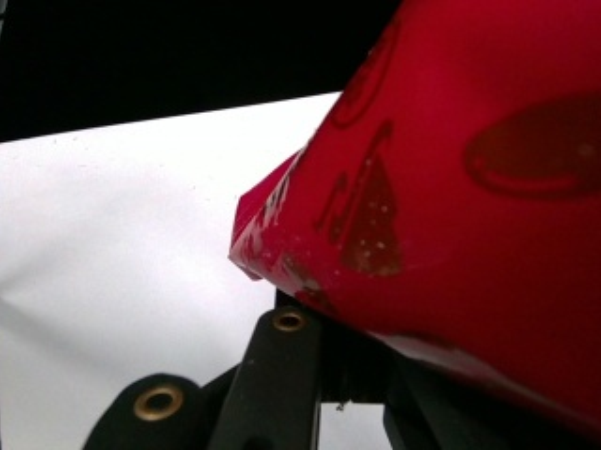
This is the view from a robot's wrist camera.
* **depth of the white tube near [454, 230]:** not found
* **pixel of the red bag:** [515, 186]
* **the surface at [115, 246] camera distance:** 0.237m
